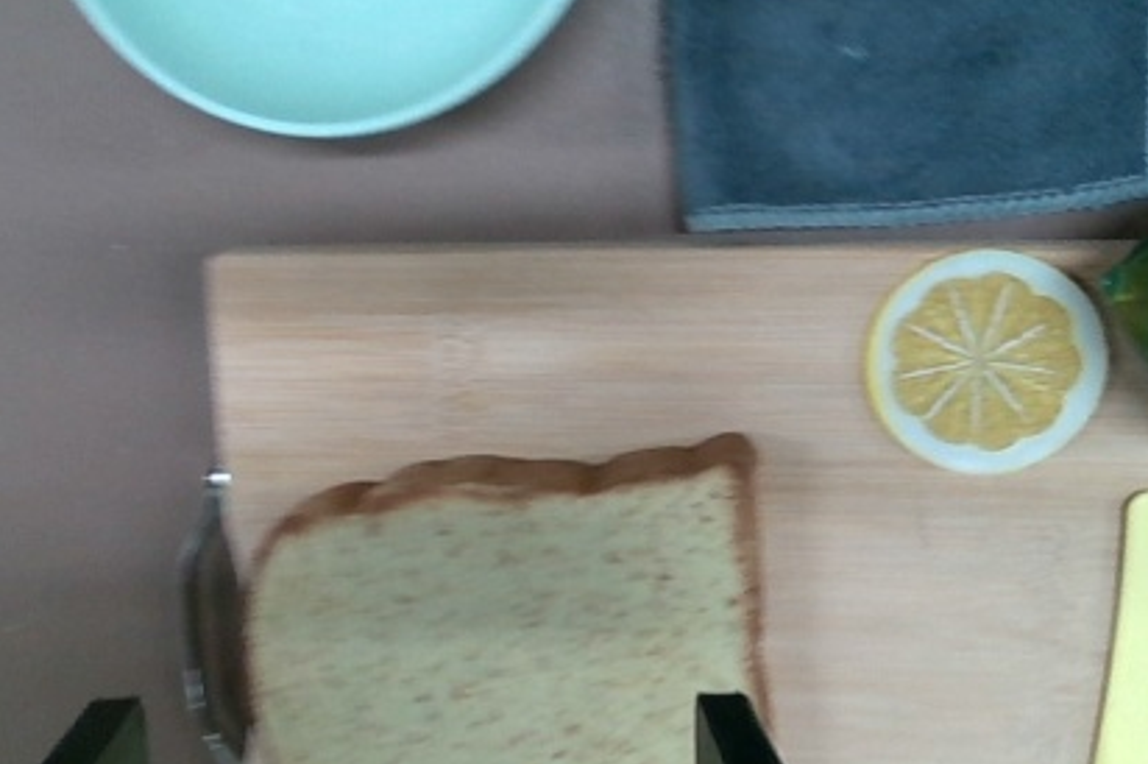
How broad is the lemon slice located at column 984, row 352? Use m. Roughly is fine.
0.06 m

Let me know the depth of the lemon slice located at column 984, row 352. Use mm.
273 mm

